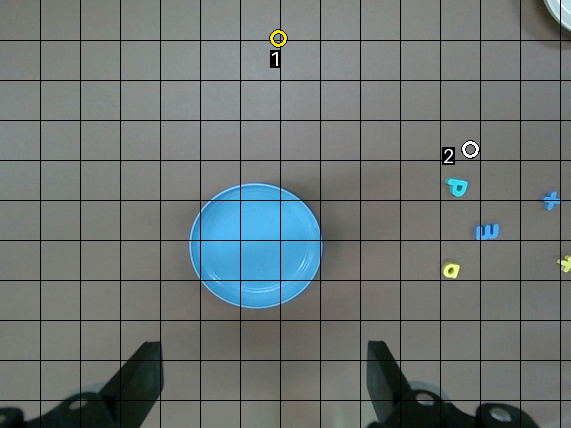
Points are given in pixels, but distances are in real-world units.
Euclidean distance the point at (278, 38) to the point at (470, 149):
32 centimetres.
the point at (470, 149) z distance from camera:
52 centimetres.
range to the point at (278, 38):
47 centimetres.
